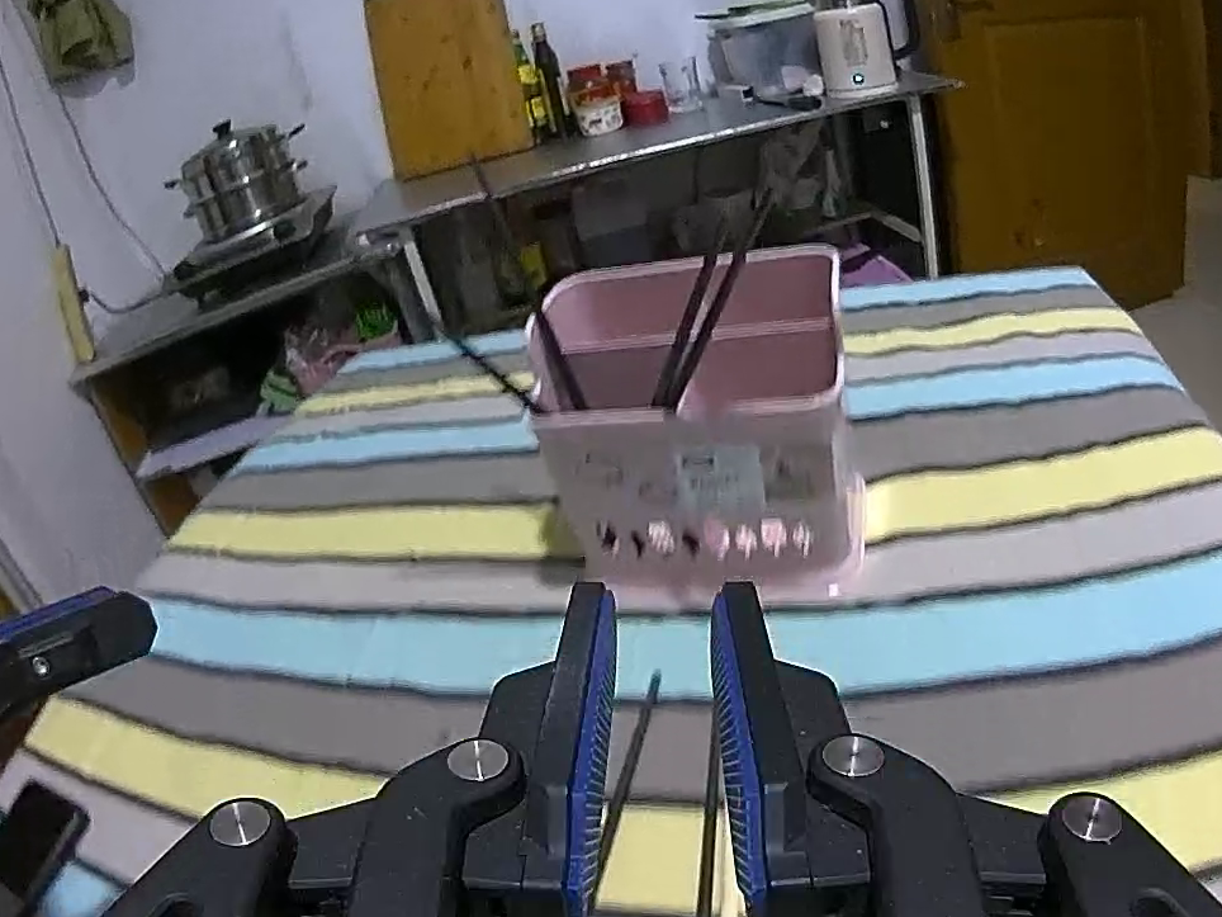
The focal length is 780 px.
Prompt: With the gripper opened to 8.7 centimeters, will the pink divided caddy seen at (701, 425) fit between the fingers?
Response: nope

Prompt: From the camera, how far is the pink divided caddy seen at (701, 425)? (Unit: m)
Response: The camera is 0.330 meters from the pink divided caddy seen at (701, 425).

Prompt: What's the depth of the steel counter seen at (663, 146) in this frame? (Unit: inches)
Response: That's 51.9 inches.

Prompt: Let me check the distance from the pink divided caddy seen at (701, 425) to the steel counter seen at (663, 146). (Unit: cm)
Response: The distance is about 109.4 centimeters.

